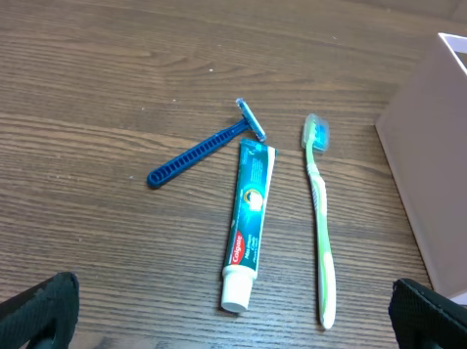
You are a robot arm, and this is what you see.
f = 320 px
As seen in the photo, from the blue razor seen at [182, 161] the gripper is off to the right.
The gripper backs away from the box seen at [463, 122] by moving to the left.
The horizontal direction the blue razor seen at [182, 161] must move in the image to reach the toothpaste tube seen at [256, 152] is right.
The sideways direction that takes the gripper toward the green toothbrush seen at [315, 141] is right.
